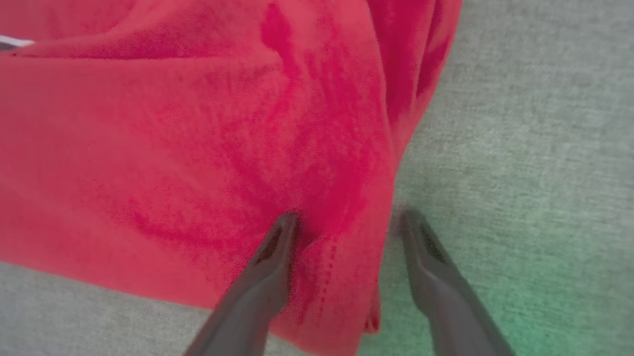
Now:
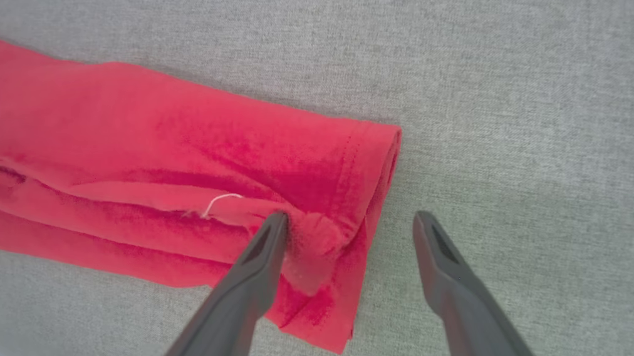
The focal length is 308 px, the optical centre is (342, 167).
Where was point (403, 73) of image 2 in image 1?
[468, 108]
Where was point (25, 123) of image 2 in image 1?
out of view
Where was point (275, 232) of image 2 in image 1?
on the gripper
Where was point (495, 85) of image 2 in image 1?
[628, 134]
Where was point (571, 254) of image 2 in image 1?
out of view
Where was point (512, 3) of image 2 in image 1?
out of view
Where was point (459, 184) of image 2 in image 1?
[560, 300]
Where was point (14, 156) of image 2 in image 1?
out of view
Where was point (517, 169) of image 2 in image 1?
out of view
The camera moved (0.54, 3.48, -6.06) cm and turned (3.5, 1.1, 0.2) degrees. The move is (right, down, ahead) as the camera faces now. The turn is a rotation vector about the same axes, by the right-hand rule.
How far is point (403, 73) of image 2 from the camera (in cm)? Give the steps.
Same point in image 1: (468, 108)
Lens distortion: small
Corrected for the turn = (468, 108) rotated by (-3.5, -1.1, -0.2) degrees = (460, 127)
Disparity in x = 460 − 403 = 57 px
Pixels from centre = 460 − 342 = 118 px
Depth = (focal length × move right − pixels from centre × move ahead) / disparity = (308 × 0.54 − 118 × (-6.06)) / 57 = (166.32 − (-715.08)) / 57 = 881.4 / 57 = 15.5 cm
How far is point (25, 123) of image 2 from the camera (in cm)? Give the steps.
Same point in image 1: out of view, so can't triangulate
Estimated depth ≈ 16.8 cm
